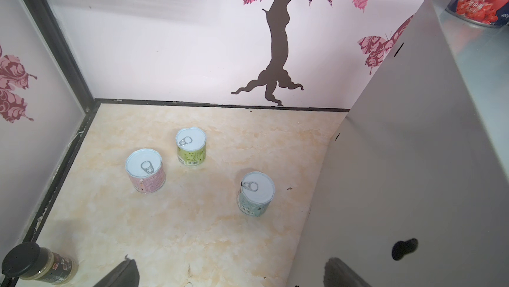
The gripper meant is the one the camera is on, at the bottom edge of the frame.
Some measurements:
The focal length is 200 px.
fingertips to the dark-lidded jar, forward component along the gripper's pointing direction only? 12.7 centimeters
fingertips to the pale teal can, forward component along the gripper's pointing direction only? 27.7 centimeters
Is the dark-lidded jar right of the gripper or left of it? Left
